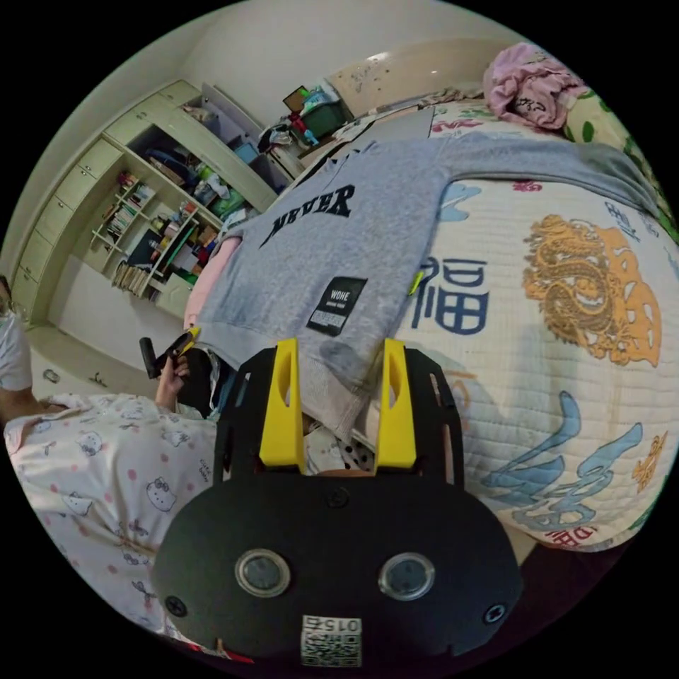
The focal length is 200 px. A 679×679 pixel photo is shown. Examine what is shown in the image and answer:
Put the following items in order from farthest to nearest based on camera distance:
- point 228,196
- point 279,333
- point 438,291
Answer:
point 228,196
point 279,333
point 438,291

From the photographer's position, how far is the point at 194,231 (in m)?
1.907

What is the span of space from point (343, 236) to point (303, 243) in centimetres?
10.3

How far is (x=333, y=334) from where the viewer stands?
8.62 inches

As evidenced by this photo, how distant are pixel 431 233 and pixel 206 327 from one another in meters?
0.560

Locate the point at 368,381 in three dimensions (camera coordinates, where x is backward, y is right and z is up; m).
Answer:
(-0.180, 0.026, -0.032)

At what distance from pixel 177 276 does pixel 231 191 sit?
124.1 centimetres

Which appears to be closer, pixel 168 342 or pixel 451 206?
pixel 451 206

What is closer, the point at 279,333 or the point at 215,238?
the point at 279,333

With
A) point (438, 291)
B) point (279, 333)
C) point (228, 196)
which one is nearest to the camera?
point (438, 291)

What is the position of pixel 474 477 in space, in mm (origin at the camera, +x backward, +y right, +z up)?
(-118, 107, -105)

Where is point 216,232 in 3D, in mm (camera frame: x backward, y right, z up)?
(-1993, -1555, 1422)

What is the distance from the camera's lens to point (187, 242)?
196.1 centimetres

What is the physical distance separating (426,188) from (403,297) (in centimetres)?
21.6

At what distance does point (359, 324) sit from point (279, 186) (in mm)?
3457

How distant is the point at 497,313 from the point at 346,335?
151 millimetres

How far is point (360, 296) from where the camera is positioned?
22.1cm

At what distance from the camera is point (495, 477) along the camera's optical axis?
0.108m

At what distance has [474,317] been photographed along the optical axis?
15.8cm

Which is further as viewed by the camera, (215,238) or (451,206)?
(215,238)

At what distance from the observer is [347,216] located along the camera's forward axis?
30.7 cm

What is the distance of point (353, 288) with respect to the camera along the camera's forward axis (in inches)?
9.16

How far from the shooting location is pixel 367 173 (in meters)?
0.357
